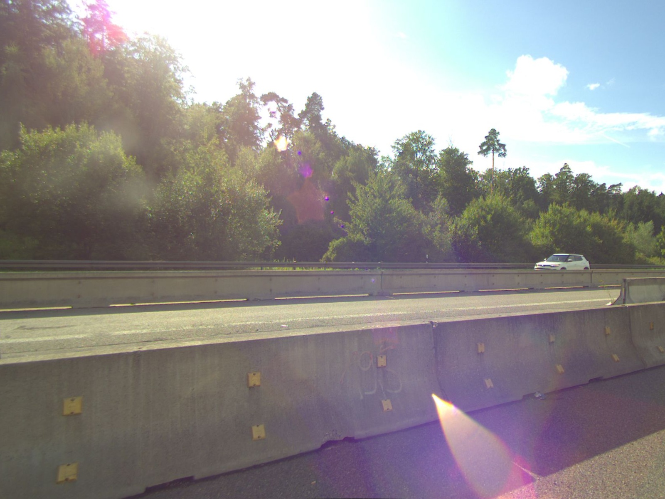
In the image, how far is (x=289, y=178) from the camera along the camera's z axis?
4800 cm

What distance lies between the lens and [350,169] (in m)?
57.7

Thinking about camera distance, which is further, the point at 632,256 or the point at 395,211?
the point at 632,256

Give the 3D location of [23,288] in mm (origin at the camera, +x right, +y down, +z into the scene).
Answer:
(-6624, 809, 9253)

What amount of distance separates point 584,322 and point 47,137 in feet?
76.8

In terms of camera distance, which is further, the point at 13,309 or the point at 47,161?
the point at 47,161

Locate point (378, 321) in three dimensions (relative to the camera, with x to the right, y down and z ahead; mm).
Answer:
(855, 1281, 7582)

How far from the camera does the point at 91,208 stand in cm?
2121

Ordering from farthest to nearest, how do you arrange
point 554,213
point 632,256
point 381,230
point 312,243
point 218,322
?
point 632,256 → point 554,213 → point 312,243 → point 381,230 → point 218,322

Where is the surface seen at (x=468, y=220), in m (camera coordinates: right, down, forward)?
(12.87, -2.65, 38.06)

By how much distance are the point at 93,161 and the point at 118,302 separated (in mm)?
14995

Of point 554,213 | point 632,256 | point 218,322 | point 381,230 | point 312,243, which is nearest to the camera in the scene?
point 218,322

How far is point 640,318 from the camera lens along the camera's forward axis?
5.54 m

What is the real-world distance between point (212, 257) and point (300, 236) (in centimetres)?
1506

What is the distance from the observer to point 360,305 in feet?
32.0

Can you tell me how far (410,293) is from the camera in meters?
13.0

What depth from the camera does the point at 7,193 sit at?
20.4 meters

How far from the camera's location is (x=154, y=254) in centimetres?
2438

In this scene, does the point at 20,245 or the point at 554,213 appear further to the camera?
the point at 554,213

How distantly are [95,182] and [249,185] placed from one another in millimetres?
8499

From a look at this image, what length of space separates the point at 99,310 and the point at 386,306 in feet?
20.0

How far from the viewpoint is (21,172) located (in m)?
19.5

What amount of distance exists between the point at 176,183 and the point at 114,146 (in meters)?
3.71
